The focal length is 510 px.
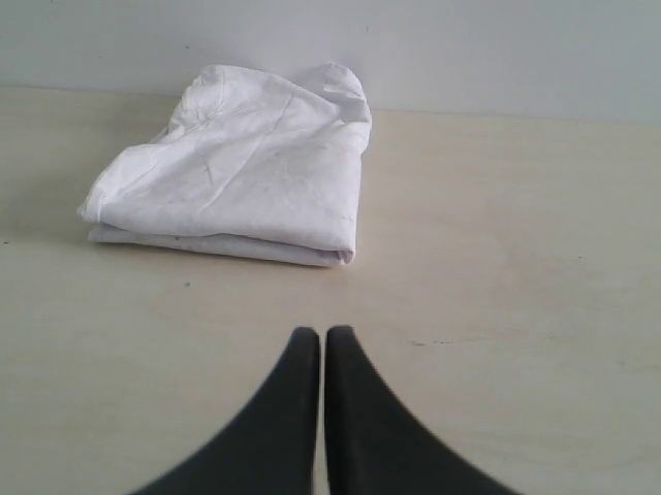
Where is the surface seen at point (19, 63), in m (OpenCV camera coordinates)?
(-0.415, -0.218, 0.689)

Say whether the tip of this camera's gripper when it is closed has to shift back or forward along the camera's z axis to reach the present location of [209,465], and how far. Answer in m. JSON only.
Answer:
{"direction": "back", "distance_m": 0.056}

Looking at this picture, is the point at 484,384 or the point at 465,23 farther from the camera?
the point at 465,23

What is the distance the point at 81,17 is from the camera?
2.095ft

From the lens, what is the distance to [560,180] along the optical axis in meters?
0.53

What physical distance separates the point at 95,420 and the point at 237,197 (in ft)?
0.64

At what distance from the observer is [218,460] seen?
0.216 ft

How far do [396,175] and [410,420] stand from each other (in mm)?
460

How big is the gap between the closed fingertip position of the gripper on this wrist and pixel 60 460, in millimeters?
235

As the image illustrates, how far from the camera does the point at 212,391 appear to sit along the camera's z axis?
31.5 cm

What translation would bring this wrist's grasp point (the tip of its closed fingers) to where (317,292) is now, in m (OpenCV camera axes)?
(-0.008, 0.019, 0.266)

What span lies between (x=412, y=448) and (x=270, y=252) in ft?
1.11

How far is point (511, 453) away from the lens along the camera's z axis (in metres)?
0.29

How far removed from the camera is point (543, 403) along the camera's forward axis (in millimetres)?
313

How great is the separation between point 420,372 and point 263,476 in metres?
0.28

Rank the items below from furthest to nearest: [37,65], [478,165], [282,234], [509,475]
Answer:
[37,65] → [478,165] → [282,234] → [509,475]

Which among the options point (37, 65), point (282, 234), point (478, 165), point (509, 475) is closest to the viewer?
point (509, 475)

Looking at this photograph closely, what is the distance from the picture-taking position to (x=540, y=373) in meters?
0.33

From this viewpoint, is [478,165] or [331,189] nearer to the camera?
[331,189]

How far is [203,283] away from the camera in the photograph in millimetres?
392

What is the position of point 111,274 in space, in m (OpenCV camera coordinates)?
(-0.169, 0.038, 0.397)

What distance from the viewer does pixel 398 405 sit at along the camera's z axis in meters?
0.08

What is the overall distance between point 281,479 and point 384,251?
369 mm

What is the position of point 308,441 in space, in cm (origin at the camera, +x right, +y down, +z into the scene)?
(-0.3, 3.0, 7.2)

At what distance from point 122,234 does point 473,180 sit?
13.32 inches

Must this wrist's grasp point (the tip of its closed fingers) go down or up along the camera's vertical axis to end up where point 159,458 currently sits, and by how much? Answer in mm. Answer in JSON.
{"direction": "down", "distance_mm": 95}

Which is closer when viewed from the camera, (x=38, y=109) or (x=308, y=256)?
(x=308, y=256)
